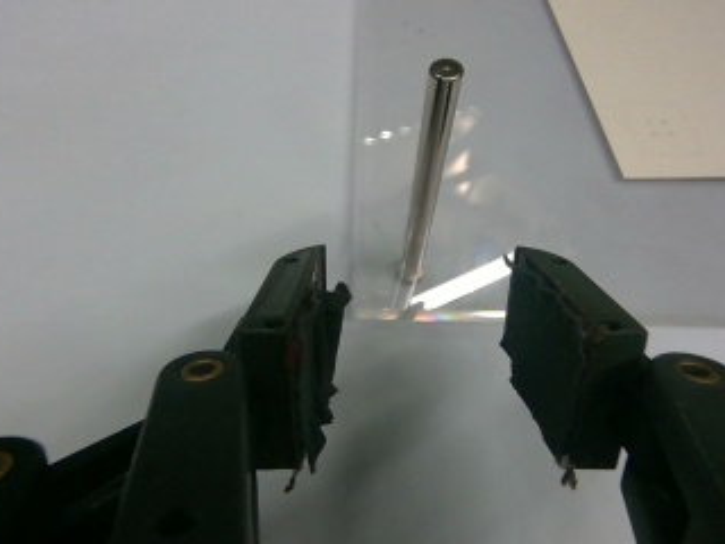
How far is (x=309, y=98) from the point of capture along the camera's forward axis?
0.182m

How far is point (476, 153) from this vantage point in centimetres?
17.0

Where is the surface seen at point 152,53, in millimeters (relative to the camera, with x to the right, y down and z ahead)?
(-82, -85, 193)

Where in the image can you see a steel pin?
(431, 171)

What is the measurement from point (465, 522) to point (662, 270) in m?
0.096

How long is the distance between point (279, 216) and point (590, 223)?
0.099 meters

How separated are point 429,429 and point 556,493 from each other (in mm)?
33

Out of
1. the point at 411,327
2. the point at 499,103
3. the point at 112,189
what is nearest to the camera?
the point at 411,327

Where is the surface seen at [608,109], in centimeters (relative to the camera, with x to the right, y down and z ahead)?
(9.3, -6.2, 18.4)

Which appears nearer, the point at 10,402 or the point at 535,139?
the point at 10,402

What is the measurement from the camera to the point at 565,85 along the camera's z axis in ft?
0.626

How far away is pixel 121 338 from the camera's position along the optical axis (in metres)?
0.131

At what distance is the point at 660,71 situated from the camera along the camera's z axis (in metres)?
0.197

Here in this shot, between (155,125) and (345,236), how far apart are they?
3.19 inches

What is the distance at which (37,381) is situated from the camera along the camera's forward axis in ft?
0.408

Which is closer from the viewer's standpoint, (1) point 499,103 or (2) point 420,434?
(2) point 420,434

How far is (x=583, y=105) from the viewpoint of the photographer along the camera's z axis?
18.5cm

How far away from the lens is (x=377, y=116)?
0.583 feet
